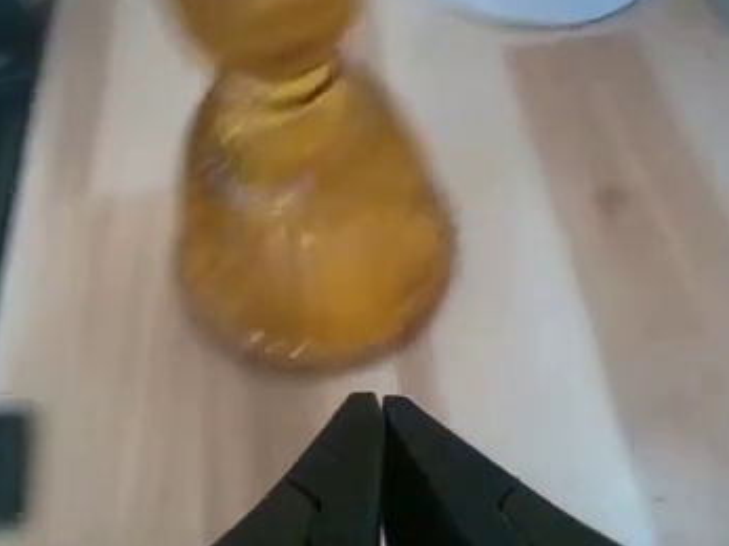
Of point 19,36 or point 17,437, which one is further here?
point 19,36

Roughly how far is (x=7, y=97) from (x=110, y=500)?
133 millimetres

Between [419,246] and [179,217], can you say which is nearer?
[419,246]

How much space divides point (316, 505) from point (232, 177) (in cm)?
8.3

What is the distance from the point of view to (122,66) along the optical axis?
20.7 centimetres

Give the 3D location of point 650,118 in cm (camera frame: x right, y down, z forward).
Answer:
(7.4, -4.0, 18.5)

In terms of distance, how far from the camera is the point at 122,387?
5.96 inches

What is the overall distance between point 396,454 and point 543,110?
5.23 inches

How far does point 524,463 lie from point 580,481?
11 millimetres

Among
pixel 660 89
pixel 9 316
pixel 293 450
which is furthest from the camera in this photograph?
pixel 660 89

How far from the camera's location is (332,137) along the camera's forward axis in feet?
0.430

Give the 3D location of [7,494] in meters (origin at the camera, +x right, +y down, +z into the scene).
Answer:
(-0.078, 0.048, 0.140)

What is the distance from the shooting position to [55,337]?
0.524 ft

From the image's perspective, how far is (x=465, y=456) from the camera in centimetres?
7.9

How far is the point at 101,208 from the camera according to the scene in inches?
7.05

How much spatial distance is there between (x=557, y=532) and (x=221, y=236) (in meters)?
0.099

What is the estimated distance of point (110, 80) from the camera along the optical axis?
0.668ft

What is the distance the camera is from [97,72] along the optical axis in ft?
0.676

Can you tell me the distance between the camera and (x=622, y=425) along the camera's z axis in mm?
144

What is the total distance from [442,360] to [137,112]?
115 millimetres

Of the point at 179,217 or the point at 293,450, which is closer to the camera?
the point at 293,450

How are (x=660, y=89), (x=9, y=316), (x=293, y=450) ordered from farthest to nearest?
1. (x=660, y=89)
2. (x=9, y=316)
3. (x=293, y=450)

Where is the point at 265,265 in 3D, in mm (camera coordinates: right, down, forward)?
(-21, -1, 141)
